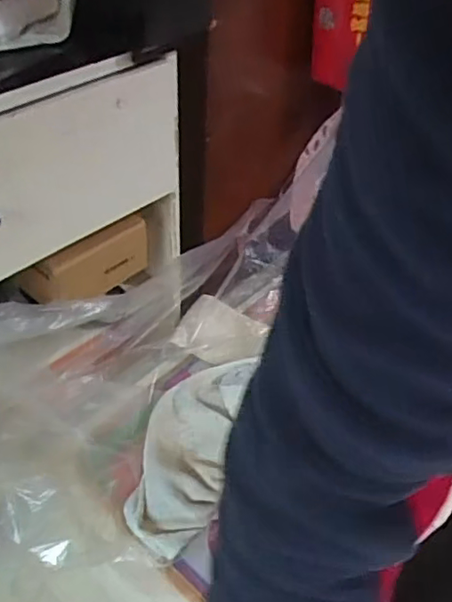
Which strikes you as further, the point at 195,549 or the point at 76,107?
the point at 195,549

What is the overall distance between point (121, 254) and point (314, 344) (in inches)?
27.95

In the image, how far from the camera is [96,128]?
0.730 metres

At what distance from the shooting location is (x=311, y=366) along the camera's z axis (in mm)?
237

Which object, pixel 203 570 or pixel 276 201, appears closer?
pixel 203 570

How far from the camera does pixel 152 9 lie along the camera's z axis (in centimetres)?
92.8

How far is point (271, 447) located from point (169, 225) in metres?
0.743

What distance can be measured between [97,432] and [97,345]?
144 mm

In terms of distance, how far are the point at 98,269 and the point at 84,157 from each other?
0.199 m

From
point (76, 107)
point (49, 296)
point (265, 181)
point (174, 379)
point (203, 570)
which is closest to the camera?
point (76, 107)

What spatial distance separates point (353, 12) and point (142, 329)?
2.040 ft

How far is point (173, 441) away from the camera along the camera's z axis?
35.42 inches

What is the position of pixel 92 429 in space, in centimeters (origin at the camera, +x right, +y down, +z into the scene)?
(-21.9, 21.1, 93.7)

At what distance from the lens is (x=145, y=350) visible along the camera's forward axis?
1032 millimetres

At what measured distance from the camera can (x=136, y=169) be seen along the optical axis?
0.826 meters

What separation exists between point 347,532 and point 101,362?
2.384 feet

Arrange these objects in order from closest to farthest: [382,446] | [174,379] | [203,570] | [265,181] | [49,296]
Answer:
[382,446] → [203,570] → [49,296] → [174,379] → [265,181]

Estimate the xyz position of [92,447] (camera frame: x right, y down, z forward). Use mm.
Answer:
(-209, 229, 887)

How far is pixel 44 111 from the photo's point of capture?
0.661 meters

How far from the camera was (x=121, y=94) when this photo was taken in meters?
0.725

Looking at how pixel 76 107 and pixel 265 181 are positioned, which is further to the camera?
pixel 265 181

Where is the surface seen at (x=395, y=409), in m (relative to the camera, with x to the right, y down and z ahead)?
(0.065, 0.042, 0.224)

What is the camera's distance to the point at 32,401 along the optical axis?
0.904m
